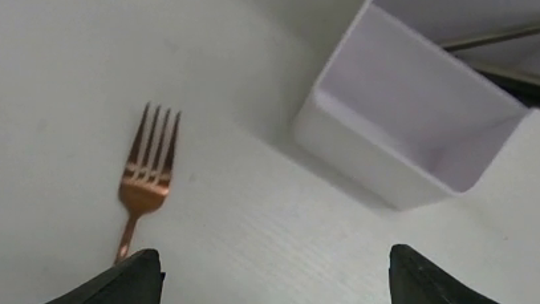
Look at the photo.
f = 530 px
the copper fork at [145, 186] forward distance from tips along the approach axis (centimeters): 11.0
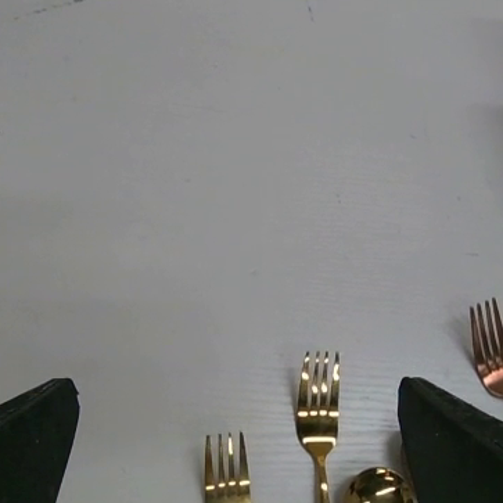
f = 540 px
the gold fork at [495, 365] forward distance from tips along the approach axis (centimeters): 11.0
